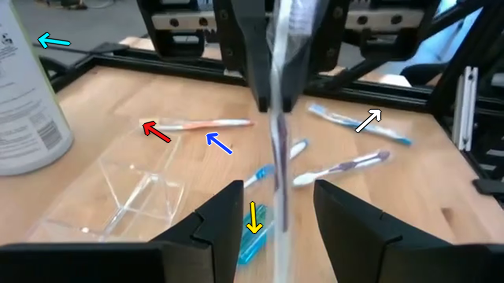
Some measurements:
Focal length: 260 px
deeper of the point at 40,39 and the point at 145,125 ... point at 40,39
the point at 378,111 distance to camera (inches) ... 20.1
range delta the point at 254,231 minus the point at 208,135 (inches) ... -5.3
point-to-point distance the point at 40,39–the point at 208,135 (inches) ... 124.2
